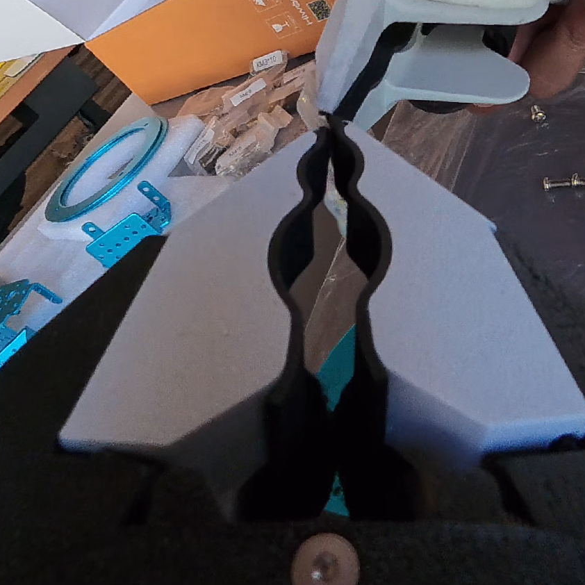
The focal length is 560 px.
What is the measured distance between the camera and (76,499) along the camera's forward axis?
66mm

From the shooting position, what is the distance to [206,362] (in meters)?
0.078

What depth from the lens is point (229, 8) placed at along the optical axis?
400 mm

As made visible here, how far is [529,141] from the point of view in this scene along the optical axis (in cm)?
23.2

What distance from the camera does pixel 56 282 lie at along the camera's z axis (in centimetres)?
43.1

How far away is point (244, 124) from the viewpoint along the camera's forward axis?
39.6 cm

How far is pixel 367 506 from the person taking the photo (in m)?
0.196

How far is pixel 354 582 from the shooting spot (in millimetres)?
57

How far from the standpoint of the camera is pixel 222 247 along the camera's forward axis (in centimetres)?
9.4
